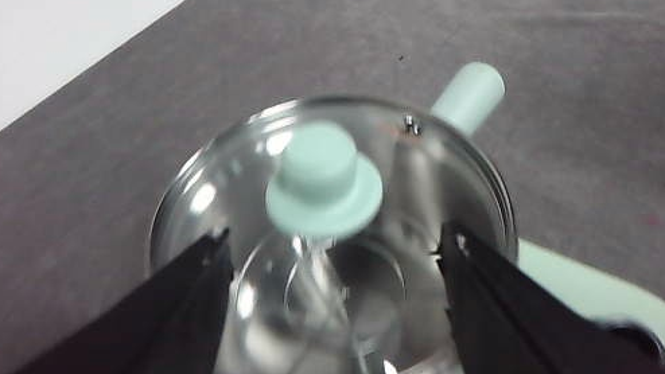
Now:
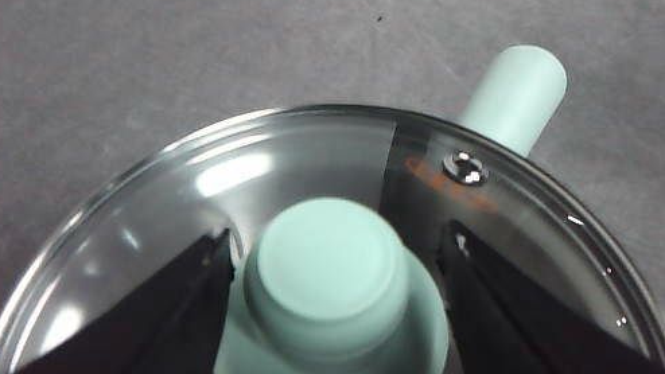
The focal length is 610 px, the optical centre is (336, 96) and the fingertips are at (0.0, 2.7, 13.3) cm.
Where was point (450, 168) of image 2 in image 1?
[402, 127]
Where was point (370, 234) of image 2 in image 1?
[341, 141]
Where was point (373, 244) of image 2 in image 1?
[342, 144]
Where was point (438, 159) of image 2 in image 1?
[396, 123]
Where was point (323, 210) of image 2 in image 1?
[320, 131]
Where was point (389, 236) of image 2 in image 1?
[350, 141]
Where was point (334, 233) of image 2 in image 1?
[324, 141]
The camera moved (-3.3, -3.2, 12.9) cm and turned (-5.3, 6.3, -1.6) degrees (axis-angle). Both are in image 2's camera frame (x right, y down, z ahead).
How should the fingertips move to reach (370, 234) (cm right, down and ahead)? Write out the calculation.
In image 1: (341, 141)
Lens distortion: small
Without the rotation = (341, 141) rotated by (5.3, -6.3, 1.6) degrees = (273, 84)
Shift in y = 84 - 234 = -150 px
Pixels from centre = 84 - 96 = -12 px
Depth = (focal length × move down - pixels from centre × move ahead) / shift = (610 × (-3.2) - (-12) × 12.9) / (-150) = (-1952 - (-154.8)) / (-150) = -1797.2 / (-150) = 12.0 cm
Right of the camera = (x - centre x) × depth / focal length = (370 - 336) × 12.0 / 610 = 0.7 cm
Down from the camera = (y - centre y) × depth / focal length = (234 - 96) × 12.0 / 610 = 2.7 cm
From the fingertips = (right, down, depth) - fingertips = (0.7, 2.7, 12.0) - (0.0, 2.7, 13.3) = (0.7, 0.0, -1.3) cm
Between the fingers? yes
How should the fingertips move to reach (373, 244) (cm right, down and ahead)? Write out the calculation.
In image 1: (342, 144)
Lens distortion: small
Without the rotation = (342, 144) rotated by (5.3, -6.3, 1.6) degrees = (274, 87)
Shift in y = 87 - 244 = -157 px
Pixels from centre = 87 - 96 = -9 px
Depth = (focal length × move down - pixels from centre × move ahead) / shift = (610 × (-3.2) - (-9) × 12.9) / (-157) = (-1952 - (-116.1)) / (-157) = -1835.9 / (-157) = 11.7 cm
Right of the camera = (x - centre x) × depth / focal length = (373 - 336) × 11.7 / 610 = 0.7 cm
Down from the camera = (y - centre y) × depth / focal length = (244 - 96) × 11.7 / 610 = 2.8 cm
From the fingertips = (right, down, depth) - fingertips = (0.7, 2.8, 11.7) - (0.0, 2.7, 13.3) = (0.7, 0.1, -1.6) cm
Between the fingers? yes
